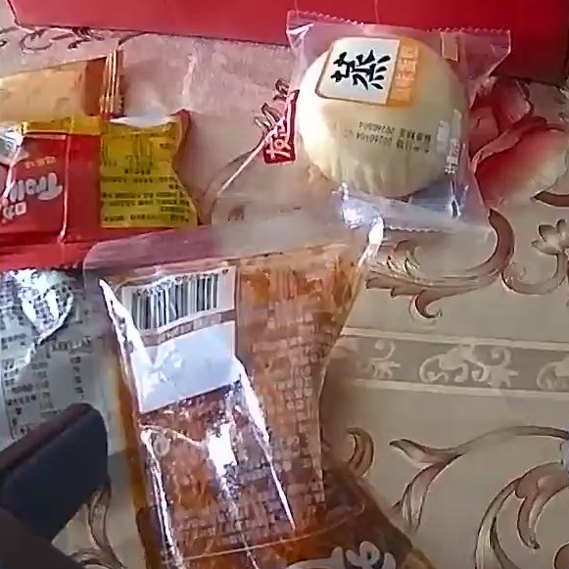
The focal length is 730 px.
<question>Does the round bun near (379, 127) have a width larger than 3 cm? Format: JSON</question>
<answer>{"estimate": true}</answer>
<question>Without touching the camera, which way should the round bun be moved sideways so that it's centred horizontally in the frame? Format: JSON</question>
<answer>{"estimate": "left"}</answer>
